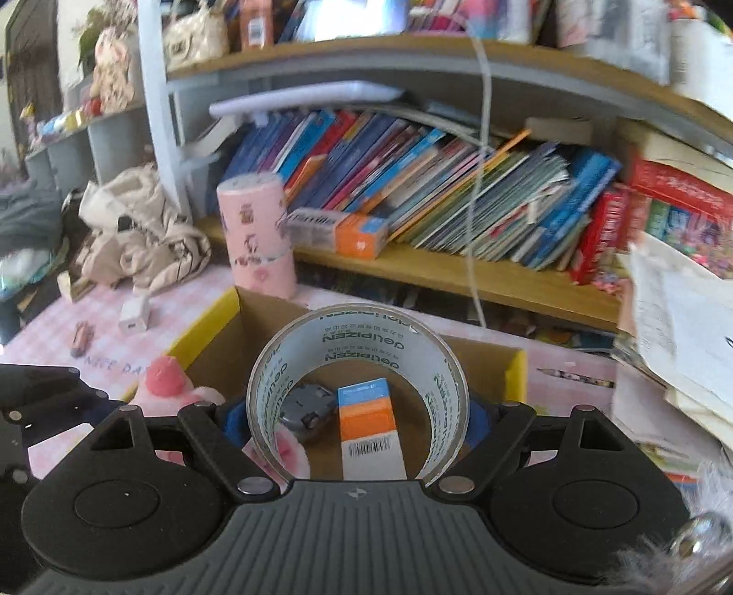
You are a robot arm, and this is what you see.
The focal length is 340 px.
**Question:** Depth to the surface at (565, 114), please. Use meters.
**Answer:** roughly 0.383 m

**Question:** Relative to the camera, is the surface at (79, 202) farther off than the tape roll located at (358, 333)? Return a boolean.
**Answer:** true

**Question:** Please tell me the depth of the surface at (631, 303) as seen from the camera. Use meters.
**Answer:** roughly 0.264 m

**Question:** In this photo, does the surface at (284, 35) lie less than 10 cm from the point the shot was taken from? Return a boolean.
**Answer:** false

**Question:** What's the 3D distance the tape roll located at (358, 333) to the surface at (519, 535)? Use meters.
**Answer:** roughly 0.105 m

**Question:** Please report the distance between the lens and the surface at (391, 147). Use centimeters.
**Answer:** roughly 41.8 cm

